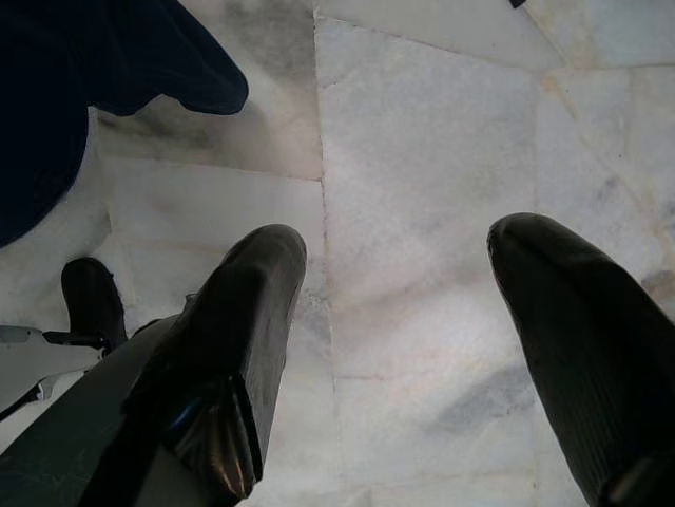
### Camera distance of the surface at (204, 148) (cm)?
58.9 cm

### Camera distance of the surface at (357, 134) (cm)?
60.5 cm

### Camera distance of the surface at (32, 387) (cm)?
42.8 cm

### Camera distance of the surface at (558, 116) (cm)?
62.7 cm

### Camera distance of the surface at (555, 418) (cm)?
7.5 cm

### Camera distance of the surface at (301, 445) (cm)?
65.6 cm

